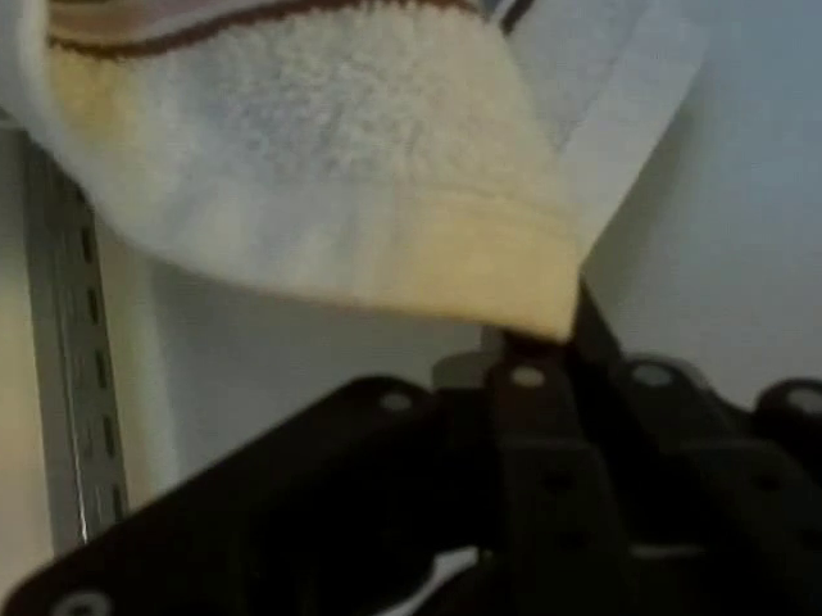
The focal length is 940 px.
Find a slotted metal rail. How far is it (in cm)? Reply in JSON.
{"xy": [76, 349], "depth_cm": 47.6}
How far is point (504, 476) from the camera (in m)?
0.10
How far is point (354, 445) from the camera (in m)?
0.11
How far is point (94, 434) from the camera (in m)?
0.46
